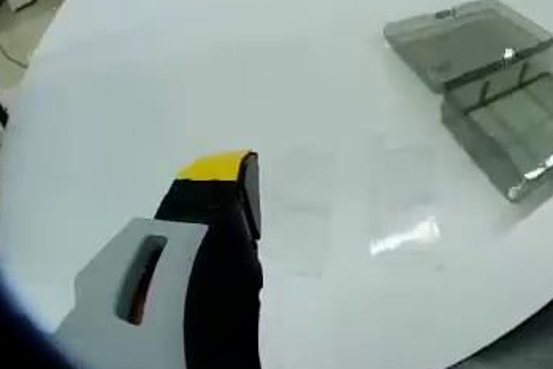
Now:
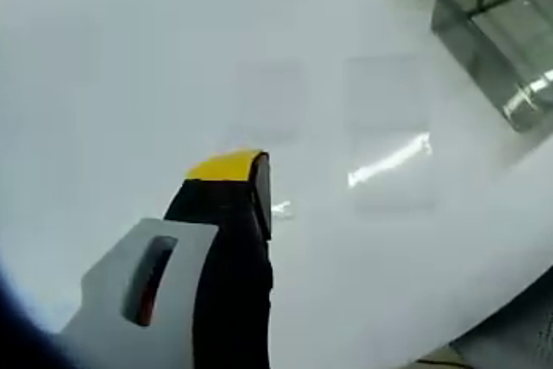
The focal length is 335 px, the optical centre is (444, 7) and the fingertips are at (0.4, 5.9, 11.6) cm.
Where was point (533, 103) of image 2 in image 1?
[521, 180]
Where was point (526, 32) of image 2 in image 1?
[525, 121]
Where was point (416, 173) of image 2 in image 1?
[425, 240]
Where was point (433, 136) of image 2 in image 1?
[440, 210]
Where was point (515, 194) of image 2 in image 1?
[510, 254]
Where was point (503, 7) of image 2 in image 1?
[503, 100]
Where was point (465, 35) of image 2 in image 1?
[467, 129]
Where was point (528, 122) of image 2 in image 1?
[521, 196]
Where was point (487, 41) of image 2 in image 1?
[483, 135]
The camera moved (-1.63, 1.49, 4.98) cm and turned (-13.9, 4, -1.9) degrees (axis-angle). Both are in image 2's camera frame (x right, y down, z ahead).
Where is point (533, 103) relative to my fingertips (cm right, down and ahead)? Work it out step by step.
Same point in image 1: (521, 180)
Lens distortion: too large to triangulate
Depth by eye ≈ 17.6 cm
Right of the camera ≈ 4.9 cm
Down from the camera ≈ 5.3 cm
From the fingertips = (right, down, depth) - fingertips = (4.9, 5.3, 17.6) - (0.4, 5.9, 11.6) = (4.5, -0.6, 6.0) cm
Is that point where the fingertips would close? no
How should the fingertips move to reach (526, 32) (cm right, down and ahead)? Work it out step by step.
Same point in image 1: (525, 121)
Lens distortion: too large to triangulate
Depth by eye ≈ 27.4 cm
Right of the camera ≈ 6.9 cm
Down from the camera ≈ 2.1 cm
From the fingertips = (right, down, depth) - fingertips = (6.9, 2.1, 27.4) - (0.4, 5.9, 11.6) = (6.5, -3.8, 15.8) cm
Is that point where the fingertips would close? no
